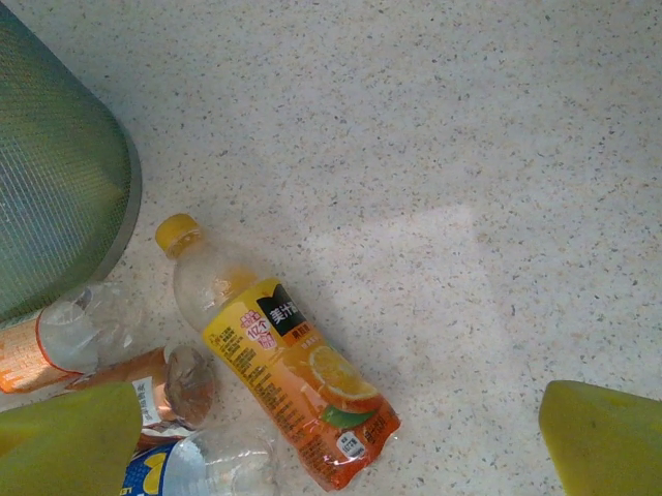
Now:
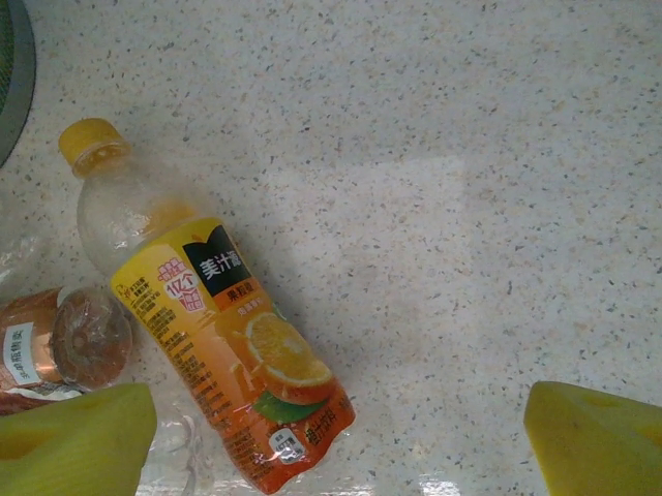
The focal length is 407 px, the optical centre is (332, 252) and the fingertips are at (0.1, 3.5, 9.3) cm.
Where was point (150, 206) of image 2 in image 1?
[229, 273]
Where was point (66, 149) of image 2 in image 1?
[161, 240]
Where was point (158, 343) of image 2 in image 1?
[242, 378]
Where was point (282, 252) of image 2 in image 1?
[326, 300]
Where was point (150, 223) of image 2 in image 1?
[231, 286]
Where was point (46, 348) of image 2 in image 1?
[163, 395]
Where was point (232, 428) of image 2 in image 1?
[305, 438]
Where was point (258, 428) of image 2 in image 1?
[326, 434]
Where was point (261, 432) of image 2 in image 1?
[329, 437]
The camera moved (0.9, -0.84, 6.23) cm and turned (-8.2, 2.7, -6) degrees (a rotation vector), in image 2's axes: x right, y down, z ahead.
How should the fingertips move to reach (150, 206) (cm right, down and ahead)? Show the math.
Same point in image 1: (229, 273)
Lens distortion: small
Without the rotation = (229, 273) rotated by (8.2, -2.7, 6) degrees = (209, 202)
Shift in x = 209 - 150 = 59 px
Pixels from centre = 209 - 332 = -123 px
Depth = (focal length × move right - pixels from centre × move ahead) / shift = (407 × 0.9 - (-123) × 6.23) / 59 = (366.3 - (-766.29)) / 59 = 1132.59 / 59 = 19.2 cm
Right of the camera = (x - centre x) × depth / focal length = (150 - 332) × 19.2 / 407 = -8.6 cm
Down from the camera = (y - centre y) × depth / focal length = (206 - 252) × 19.2 / 407 = -2.2 cm
From the fingertips = (right, down, depth) - fingertips = (-8.6, -2.2, 19.2) - (0.1, 3.5, 9.3) = (-8.7, -5.7, 9.9) cm
Is that point where the fingertips would close? no
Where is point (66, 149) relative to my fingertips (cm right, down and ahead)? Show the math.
Same point in image 1: (161, 240)
Lens distortion: small
Without the rotation = (161, 240) rotated by (8.2, -2.7, 6) degrees = (140, 161)
Shift in x = 140 - 66 = 74 px
Pixels from centre = 140 - 332 = -192 px
Depth = (focal length × move right - pixels from centre × move ahead) / shift = (407 × 0.9 - (-192) × 6.23) / 74 = (366.3 - (-1196.16)) / 74 = 1562.46 / 74 = 21.1 cm
Right of the camera ≈ -14.0 cm
Down from the camera ≈ -5.4 cm
From the fingertips = (right, down, depth) - fingertips = (-14.0, -5.4, 21.1) - (0.1, 3.5, 9.3) = (-14.1, -8.9, 11.8) cm
Is that point where the fingertips would close? no
